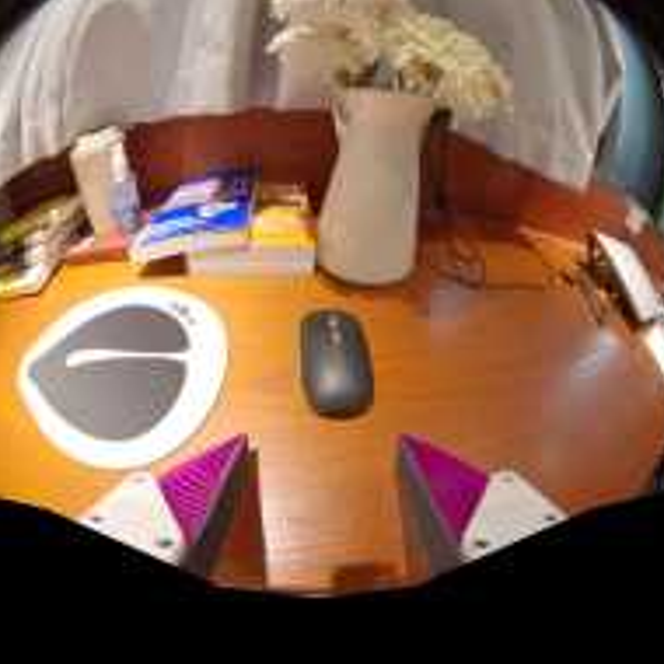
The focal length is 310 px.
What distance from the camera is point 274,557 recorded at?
0.505ft

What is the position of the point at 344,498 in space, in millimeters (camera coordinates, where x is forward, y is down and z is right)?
(190, 115, 9)

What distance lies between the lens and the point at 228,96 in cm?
22.9

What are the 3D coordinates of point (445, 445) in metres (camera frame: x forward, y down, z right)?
(0.224, 0.092, 0.092)

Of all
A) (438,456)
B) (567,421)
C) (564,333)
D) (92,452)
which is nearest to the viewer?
(438,456)

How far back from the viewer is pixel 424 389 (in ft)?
0.856

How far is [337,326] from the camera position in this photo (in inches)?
10.20

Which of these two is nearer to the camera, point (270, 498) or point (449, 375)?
point (270, 498)

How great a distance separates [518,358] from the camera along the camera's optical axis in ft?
0.978

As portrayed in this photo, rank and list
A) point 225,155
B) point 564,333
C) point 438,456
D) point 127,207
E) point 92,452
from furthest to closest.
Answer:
point 225,155, point 564,333, point 127,207, point 92,452, point 438,456

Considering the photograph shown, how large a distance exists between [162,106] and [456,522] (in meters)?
0.529

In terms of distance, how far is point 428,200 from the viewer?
0.520m

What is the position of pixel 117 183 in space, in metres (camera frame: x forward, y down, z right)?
(0.284, -0.189, -0.275)

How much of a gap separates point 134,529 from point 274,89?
0.428 meters

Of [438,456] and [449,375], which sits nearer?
[438,456]

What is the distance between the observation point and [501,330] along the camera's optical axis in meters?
0.327

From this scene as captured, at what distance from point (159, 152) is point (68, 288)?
0.265m

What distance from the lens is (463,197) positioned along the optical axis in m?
0.522

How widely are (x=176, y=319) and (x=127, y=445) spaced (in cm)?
13.9

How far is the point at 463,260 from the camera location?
1.387 feet

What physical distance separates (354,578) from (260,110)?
563 mm

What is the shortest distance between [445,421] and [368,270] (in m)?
0.181

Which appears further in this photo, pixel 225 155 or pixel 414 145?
pixel 225 155
